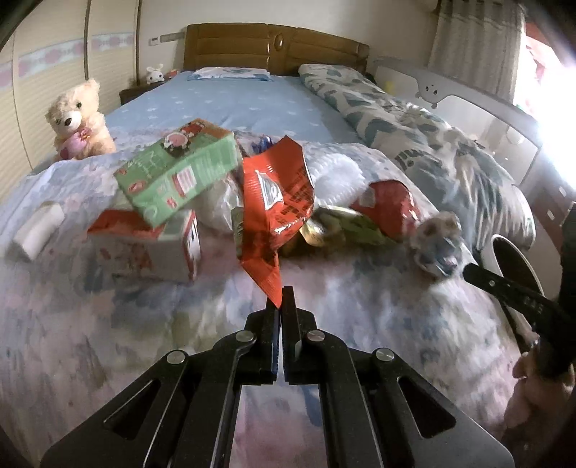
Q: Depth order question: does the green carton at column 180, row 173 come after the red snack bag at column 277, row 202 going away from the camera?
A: Yes.
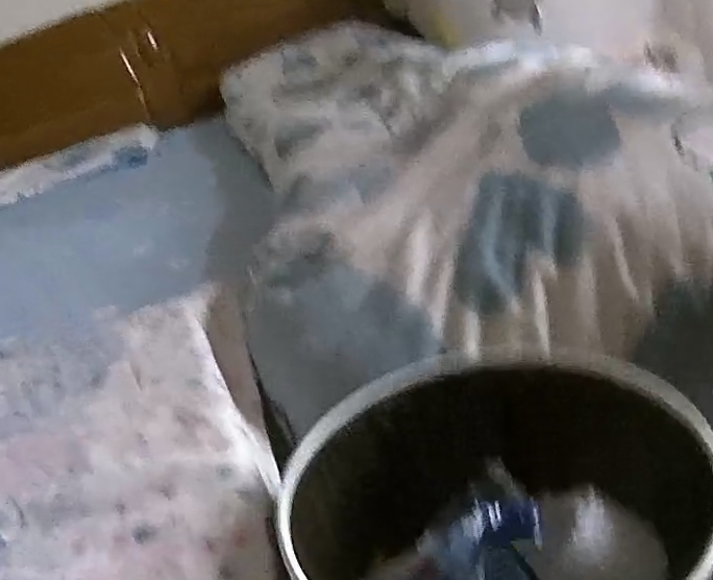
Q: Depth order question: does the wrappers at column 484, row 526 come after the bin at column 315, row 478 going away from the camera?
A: No.
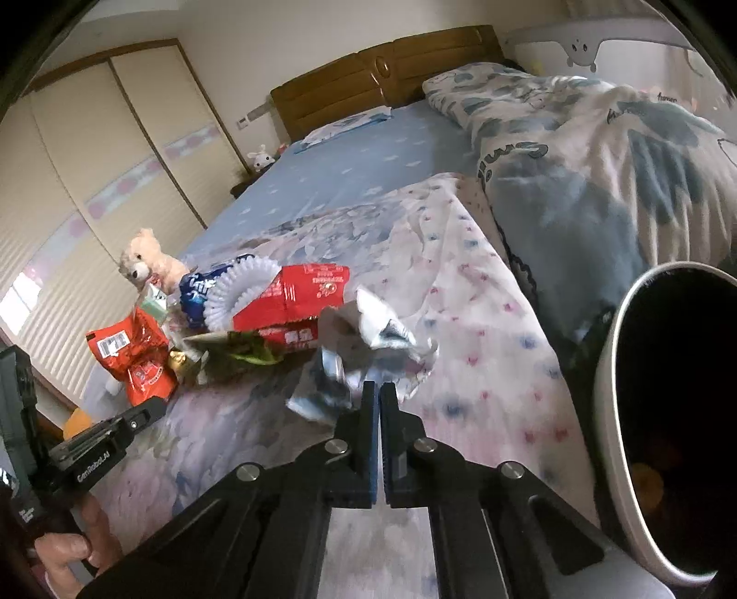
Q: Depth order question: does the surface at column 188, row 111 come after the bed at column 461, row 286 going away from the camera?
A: Yes.
